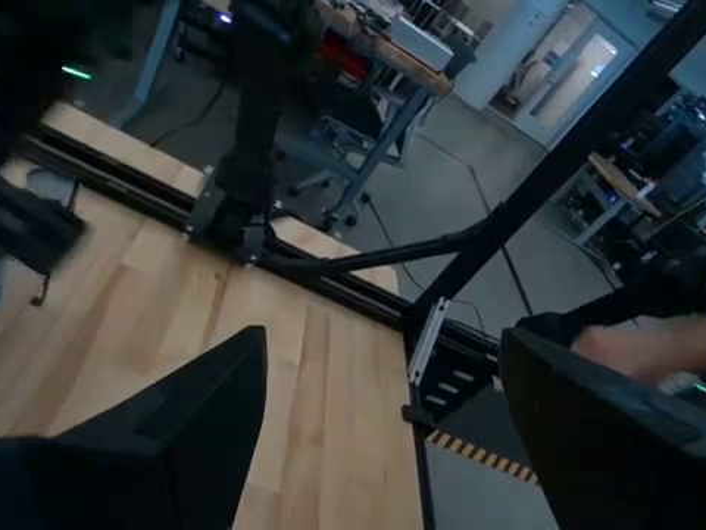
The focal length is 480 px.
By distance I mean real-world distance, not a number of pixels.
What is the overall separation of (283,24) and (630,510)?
491 millimetres

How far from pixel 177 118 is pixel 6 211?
2.652 meters

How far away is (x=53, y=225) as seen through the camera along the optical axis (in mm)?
317

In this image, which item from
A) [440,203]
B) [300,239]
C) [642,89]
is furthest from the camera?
[440,203]

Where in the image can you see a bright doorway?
[580,66]

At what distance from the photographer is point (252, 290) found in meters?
0.739

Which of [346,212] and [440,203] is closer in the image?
[346,212]

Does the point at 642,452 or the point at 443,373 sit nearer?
the point at 642,452

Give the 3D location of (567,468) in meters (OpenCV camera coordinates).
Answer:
(0.037, 0.035, 0.081)

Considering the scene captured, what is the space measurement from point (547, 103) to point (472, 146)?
4.225 feet

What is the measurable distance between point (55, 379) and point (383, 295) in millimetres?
556

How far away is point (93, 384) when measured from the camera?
19.63 inches

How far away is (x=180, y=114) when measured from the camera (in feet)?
9.066

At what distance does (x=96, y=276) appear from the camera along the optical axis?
0.599 meters

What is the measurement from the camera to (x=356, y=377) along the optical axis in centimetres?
73.0

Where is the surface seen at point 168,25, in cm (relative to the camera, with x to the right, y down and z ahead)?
(-95.9, -124.2, 245.3)

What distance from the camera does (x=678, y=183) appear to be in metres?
5.116

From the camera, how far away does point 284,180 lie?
2797 mm
